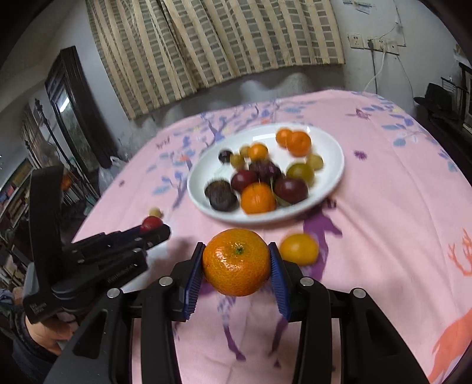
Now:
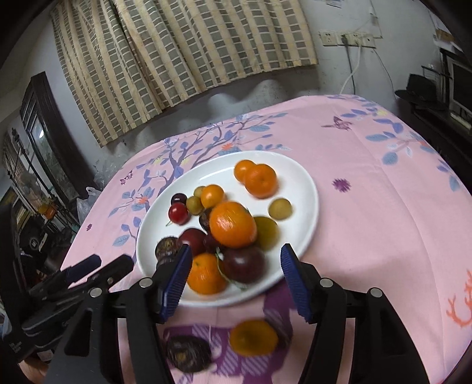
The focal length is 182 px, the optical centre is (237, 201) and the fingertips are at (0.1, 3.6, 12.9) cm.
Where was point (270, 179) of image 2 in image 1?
[307, 141]
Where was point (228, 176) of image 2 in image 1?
[268, 141]
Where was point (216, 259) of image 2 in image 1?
[269, 186]
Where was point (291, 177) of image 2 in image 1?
[322, 145]
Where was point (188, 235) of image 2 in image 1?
[242, 173]
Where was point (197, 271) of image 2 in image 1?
[253, 194]
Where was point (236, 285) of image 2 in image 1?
[283, 206]
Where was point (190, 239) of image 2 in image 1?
[244, 175]
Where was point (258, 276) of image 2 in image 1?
[301, 200]
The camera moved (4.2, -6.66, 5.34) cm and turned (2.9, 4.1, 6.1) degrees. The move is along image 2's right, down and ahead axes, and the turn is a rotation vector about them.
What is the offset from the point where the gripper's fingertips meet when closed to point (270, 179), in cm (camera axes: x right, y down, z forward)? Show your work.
Same point in image 1: (307, 141)
Lens distortion: too large to triangulate
Depth by eye ≈ 23.2 cm
Right of the camera = (x − centre x) × depth ÷ focal length = (270 − 237) × 23.2 ÷ 182 = 4.2 cm
Down from the camera = (y − centre y) × depth ÷ focal length = (179 − 201) × 23.2 ÷ 182 = -2.8 cm
Offset = (right, down, depth) − fingertips = (4.2, -2.8, 23.2) − (0.1, 3.6, 12.9) = (4.1, -6.4, 10.3) cm
Between the fingers? no
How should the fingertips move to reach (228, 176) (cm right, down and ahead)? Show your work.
Same point in image 1: (268, 141)
Lens distortion: too large to triangulate
Depth by eye ≈ 31.1 cm
Right of the camera = (x − centre x) × depth ÷ focal length = (228 − 237) × 31.1 ÷ 182 = -1.5 cm
Down from the camera = (y − centre y) × depth ÷ focal length = (176 − 201) × 31.1 ÷ 182 = -4.3 cm
Offset = (right, down, depth) − fingertips = (-1.5, -4.3, 31.1) − (0.1, 3.6, 12.9) = (-1.6, -7.9, 18.2) cm
Between the fingers? no
